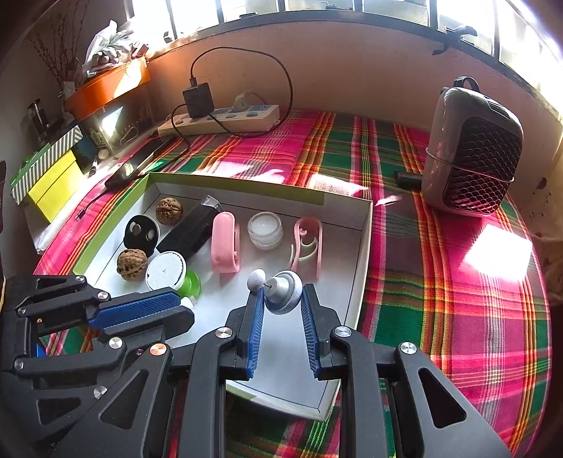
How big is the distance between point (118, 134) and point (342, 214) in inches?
22.06

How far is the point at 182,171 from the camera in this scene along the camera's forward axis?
27.1 centimetres

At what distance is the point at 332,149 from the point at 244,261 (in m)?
0.20

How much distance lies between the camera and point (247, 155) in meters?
0.28

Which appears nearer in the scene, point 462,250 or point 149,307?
point 149,307

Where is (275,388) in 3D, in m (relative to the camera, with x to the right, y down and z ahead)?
(-0.003, 0.093, 0.110)

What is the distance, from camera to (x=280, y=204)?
185mm

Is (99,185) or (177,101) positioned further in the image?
(177,101)

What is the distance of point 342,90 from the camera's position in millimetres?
329

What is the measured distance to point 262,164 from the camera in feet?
0.84

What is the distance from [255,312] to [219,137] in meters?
0.32

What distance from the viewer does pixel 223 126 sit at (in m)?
0.32

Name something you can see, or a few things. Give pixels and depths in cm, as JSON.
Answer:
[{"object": "ball knob", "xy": [283, 298], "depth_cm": 10.8}]

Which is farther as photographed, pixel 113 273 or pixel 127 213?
pixel 127 213

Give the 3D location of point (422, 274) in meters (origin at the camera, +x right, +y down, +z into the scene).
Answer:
(0.116, 0.031, 0.147)

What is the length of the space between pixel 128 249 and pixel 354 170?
25.4cm

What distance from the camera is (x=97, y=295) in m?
0.09

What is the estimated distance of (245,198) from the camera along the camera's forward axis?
0.20 metres
